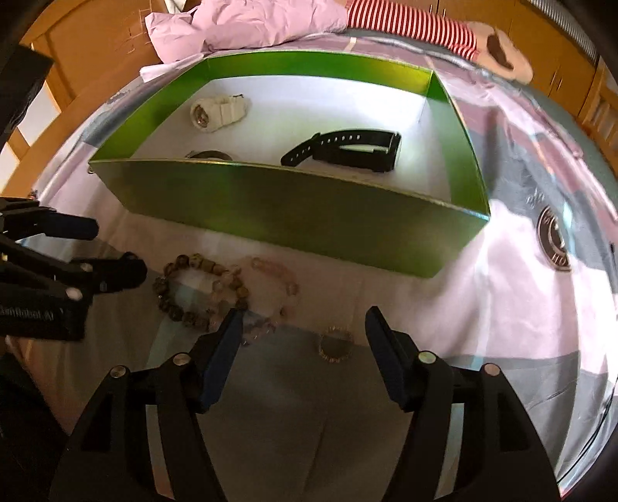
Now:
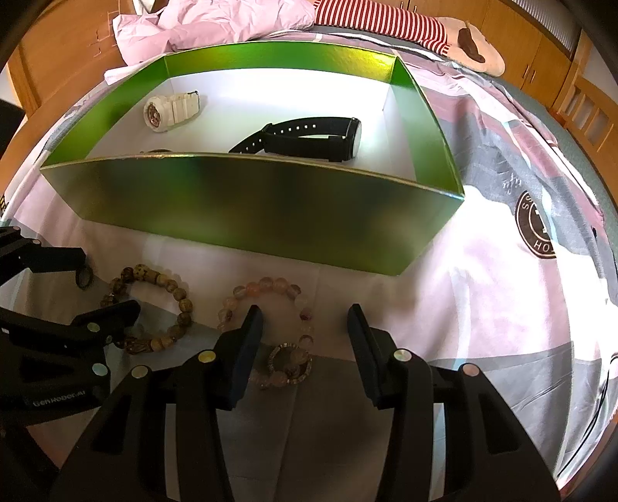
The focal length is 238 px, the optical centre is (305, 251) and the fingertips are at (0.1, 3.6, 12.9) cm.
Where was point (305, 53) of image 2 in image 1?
[345, 65]
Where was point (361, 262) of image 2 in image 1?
[398, 265]
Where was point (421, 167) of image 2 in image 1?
[454, 182]
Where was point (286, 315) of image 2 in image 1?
[329, 308]
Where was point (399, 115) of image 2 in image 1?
[435, 128]
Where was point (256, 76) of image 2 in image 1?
[298, 83]
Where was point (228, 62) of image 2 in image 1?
[270, 68]
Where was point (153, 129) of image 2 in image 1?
[201, 129]
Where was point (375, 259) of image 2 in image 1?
[410, 263]
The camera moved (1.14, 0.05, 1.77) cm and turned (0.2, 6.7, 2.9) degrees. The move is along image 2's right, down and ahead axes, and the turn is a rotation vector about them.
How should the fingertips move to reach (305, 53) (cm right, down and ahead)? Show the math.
Match in image 1: (345, 65)
Lens distortion: too large to triangulate
Depth by eye ≈ 18.0 cm
Right of the camera ≈ 0.0 cm
Down from the camera ≈ -20.0 cm
Offset = (right, down, depth) - fingertips = (0.0, -20.0, 18.0) - (0.1, 3.6, 12.9) = (-0.1, -23.6, 5.1) cm
Is that point where the fingertips would close? no
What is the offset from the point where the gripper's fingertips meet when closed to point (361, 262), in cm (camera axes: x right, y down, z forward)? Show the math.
Match in image 1: (398, 265)
Lens distortion: small
Corrected for the turn = (398, 265) rotated by (-0.2, -6.7, -2.9) degrees = (368, 261)
Parallax in x = 368 - 361 = 7 px, too small to triangulate
Depth by eye ≈ 12.6 cm
Right of the camera = (x - centre x) · depth / focal length = (361 - 305) · 12.6 / 238 = 3.0 cm
Down from the camera = (y - centre y) · depth / focal length = (262 - 251) · 12.6 / 238 = 0.6 cm
Offset = (right, down, depth) - fingertips = (3.0, 0.6, 12.6) - (0.1, 3.6, 12.9) = (2.9, -3.0, -0.3) cm
Is that point where the fingertips would close? no
